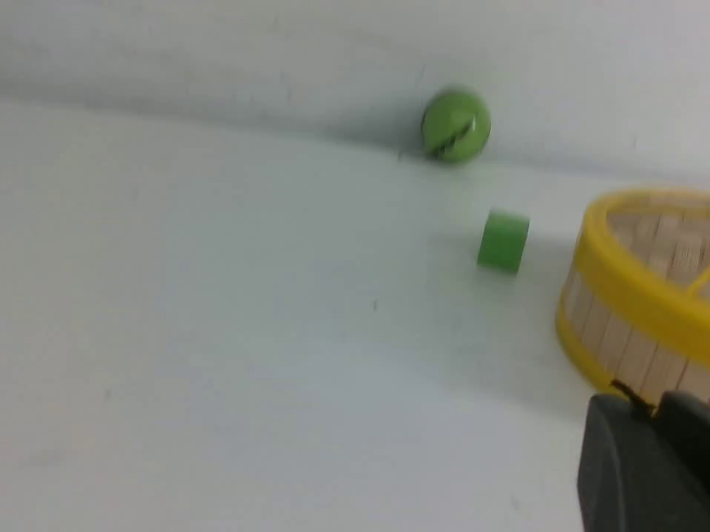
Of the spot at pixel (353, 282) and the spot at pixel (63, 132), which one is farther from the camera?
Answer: The spot at pixel (63, 132)
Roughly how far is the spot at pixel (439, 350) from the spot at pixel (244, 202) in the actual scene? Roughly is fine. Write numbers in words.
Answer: Two hundred fifty-three millimetres
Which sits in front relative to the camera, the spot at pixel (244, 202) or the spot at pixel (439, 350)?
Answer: The spot at pixel (439, 350)
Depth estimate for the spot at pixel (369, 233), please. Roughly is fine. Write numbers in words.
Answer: Five hundred eighty-five millimetres
